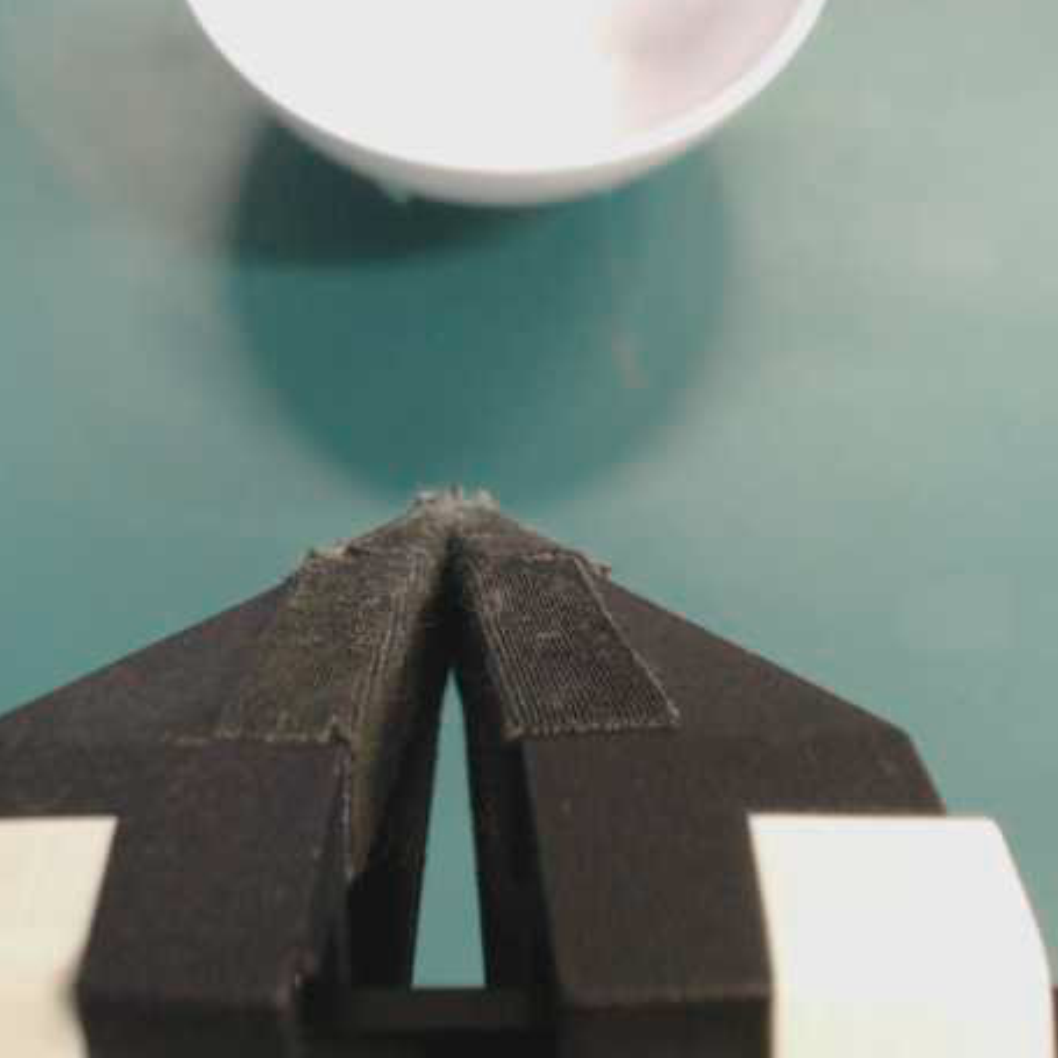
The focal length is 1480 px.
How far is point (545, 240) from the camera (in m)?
0.30
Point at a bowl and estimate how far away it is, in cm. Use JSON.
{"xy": [417, 56], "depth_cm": 31.2}
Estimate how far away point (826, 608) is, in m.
0.26
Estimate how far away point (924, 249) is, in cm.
30.1
